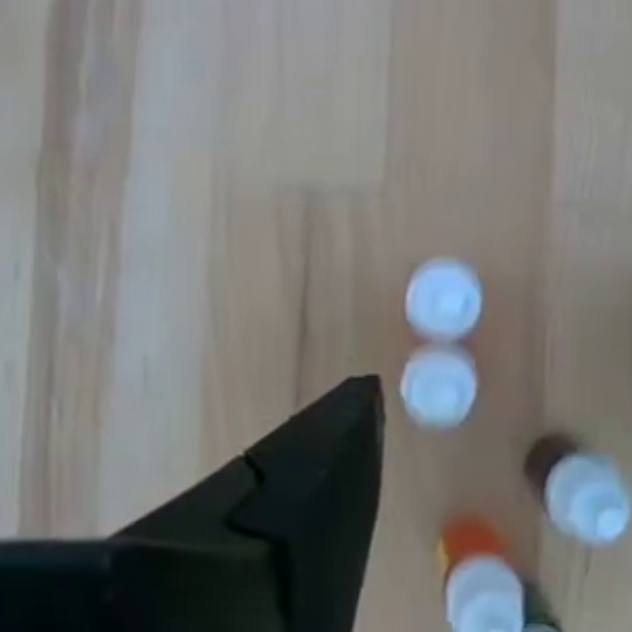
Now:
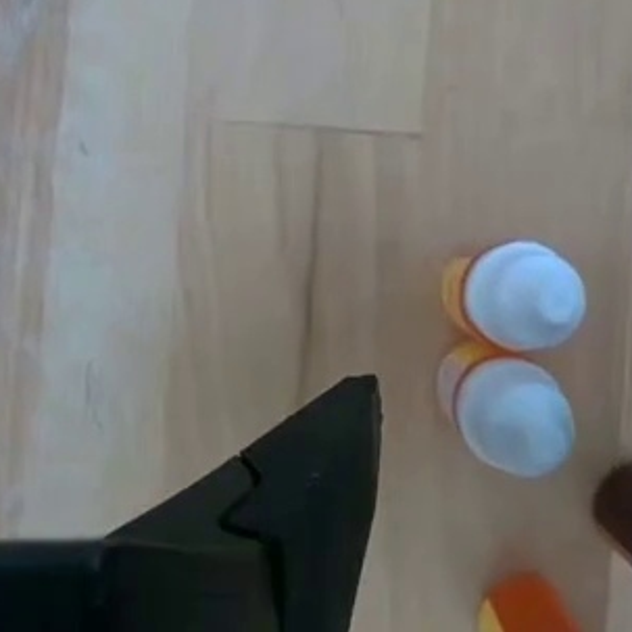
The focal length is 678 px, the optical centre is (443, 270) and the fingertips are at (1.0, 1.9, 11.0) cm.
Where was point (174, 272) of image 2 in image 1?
[205, 294]
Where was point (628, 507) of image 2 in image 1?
[545, 462]
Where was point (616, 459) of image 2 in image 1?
[543, 430]
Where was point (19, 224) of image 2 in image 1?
[99, 263]
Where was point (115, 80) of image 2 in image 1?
[164, 159]
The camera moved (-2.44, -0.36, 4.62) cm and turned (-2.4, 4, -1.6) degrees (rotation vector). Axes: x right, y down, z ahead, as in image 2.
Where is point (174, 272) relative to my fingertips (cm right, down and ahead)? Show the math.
Same point in image 1: (205, 294)
Lens distortion: small
With the camera's turn undone = (205, 294) rotated by (2.4, -4, 1.6) degrees = (150, 258)
Shift in x = 150 − 174 = -24 px
Pixels from centre = 150 − 443 = -293 px
Depth = (focal length × move right − pixels from centre × move ahead) / shift = (678 × (-2.44) − (-293) × 4.62) / (-24) = (-1654.32 − (-1353.66)) / (-24) = -300.66 / (-24) = 12.5 cm
Right of the camera = (x − centre x) × depth / focal length = (174 − 443) × 12.5 / 678 = -5.0 cm
Down from the camera = (y − centre y) × depth / focal length = (272 − 270) × 12.5 / 678 = 0.0 cm
From the fingertips = (right, down, depth) − fingertips = (-5.0, 0.0, 12.5) − (1.0, 1.9, 11.0) = (-6.0, -1.9, 1.5) cm
Is that point where the fingertips would close? no
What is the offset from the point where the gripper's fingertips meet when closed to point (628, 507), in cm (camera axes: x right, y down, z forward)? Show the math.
Same point in image 1: (545, 462)
Lens distortion: small
With the camera's turn undone = (545, 462) rotated by (2.4, -4, 1.6) degrees = (491, 432)
Shift in x = 491 − 628 = -137 px
Pixels from centre = 491 − 443 = 48 px
Depth = (focal length × move right − pixels from centre × move ahead) / shift = (678 × (-2.44) − 48 × 4.62) / (-137) = (-1654.32 − 221.76) / (-137) = -1876.08 / (-137) = 13.7 cm
Right of the camera = (x − centre x) × depth / focal length = (628 − 443) × 13.7 / 678 = 3.7 cm
Down from the camera = (y − centre y) × depth / focal length = (507 − 270) × 13.7 / 678 = 4.8 cm
From the fingertips = (right, down, depth) − fingertips = (3.7, 4.8, 13.7) − (1.0, 1.9, 11.0) = (2.7, 2.9, 2.7) cm
Is that point where the fingertips would close? no
